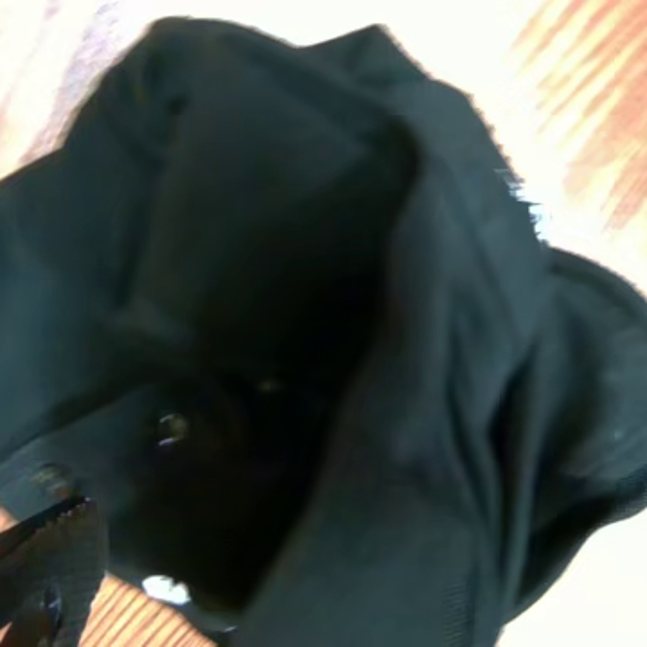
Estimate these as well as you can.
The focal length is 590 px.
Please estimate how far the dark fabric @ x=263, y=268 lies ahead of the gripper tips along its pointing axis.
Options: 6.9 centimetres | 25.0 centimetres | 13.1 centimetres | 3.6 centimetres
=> 6.9 centimetres
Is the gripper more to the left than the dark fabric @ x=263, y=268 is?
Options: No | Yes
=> No
